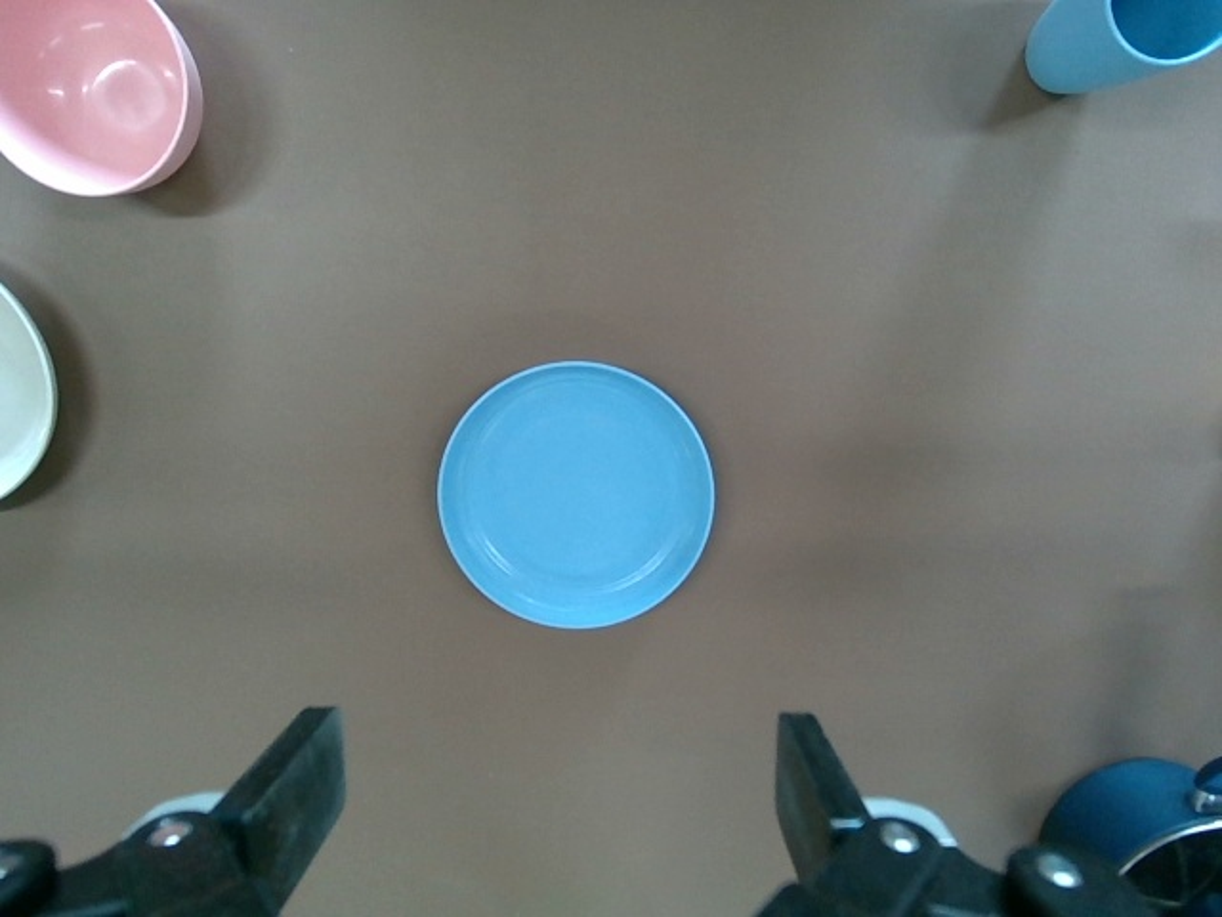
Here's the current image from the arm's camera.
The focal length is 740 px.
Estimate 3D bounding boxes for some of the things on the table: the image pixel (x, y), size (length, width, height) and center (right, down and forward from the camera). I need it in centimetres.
blue plate: [573, 493]; [19.4, 19.4, 1.5]; [-2.5, 2.9, 54.7] cm

